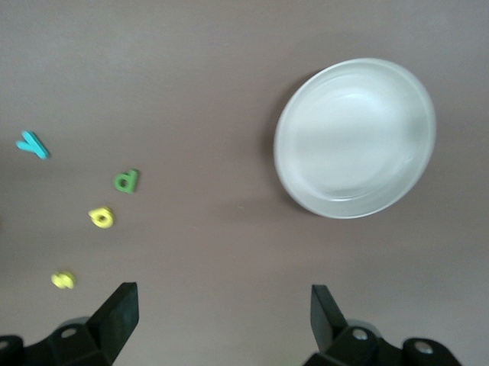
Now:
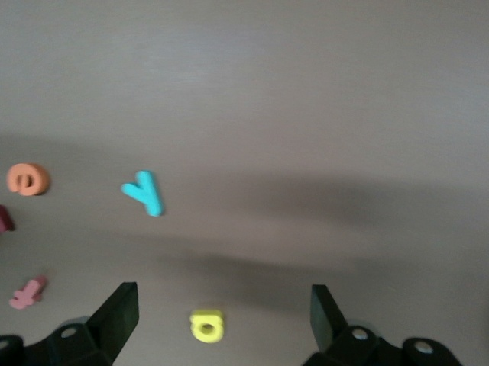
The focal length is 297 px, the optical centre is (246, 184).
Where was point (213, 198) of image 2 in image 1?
[76, 139]
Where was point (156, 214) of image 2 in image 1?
[45, 158]
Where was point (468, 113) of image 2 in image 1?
[202, 49]
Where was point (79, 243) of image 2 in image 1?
[7, 189]
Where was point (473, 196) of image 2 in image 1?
[224, 98]
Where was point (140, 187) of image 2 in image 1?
[28, 142]
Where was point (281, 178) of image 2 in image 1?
[110, 116]
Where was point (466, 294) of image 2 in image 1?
[244, 158]
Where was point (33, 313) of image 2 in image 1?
out of view
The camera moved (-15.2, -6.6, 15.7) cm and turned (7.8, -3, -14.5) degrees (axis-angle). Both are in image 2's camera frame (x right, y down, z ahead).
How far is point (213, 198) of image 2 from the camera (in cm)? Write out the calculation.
Match in image 1: (76, 139)
Lens distortion: small
With the camera's turn undone = (76, 139) rotated by (-7.8, 3, 14.5) degrees = (110, 143)
Disparity in x = 110 - 213 = -103 px
Pixels from centre = 110 - 246 = -136 px
Depth = (focal length * move right - pixels from centre * move ahead) / disparity = (297 * (-15.2) - (-136) * 15.7) / (-103) = (-4514.4 - (-2135.2)) / (-103) = -2379.2 / (-103) = 23.1 cm
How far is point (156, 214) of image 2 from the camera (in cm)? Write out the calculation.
Match in image 1: (45, 158)
Lens distortion: small
With the camera's turn undone = (45, 158) rotated by (-7.8, 3, 14.5) degrees = (76, 153)
Disparity in x = 76 - 156 = -80 px
Pixels from centre = 76 - 246 = -170 px
Depth = (focal length * move right - pixels from centre * move ahead) / disparity = (297 * (-15.2) - (-170) * 15.7) / (-80) = (-4514.4 - (-2669)) / (-80) = -1845.4 / (-80) = 23.1 cm
